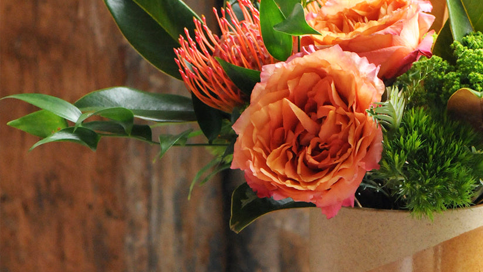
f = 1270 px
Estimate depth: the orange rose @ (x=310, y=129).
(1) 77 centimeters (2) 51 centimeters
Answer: 1
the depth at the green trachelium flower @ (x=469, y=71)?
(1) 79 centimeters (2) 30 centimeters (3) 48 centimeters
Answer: 1
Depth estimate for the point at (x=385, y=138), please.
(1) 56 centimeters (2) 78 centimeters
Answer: 2
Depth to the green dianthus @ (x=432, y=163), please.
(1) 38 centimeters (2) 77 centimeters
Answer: 2
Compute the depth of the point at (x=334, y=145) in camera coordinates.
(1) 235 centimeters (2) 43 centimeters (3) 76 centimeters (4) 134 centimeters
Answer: 3
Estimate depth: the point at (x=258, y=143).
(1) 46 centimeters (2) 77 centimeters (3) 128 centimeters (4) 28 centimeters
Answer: 2
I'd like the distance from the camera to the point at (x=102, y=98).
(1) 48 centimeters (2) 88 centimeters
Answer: 2
